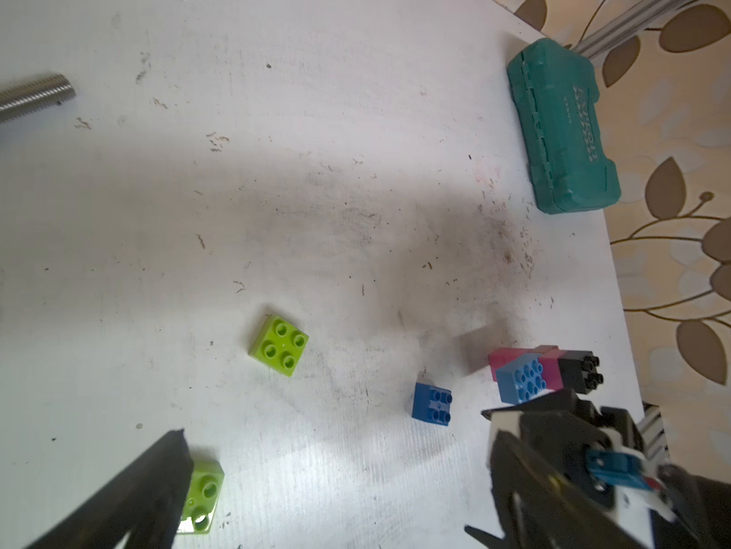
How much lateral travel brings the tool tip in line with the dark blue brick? right: 8.7 centimetres
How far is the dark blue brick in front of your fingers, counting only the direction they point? 14.4 centimetres
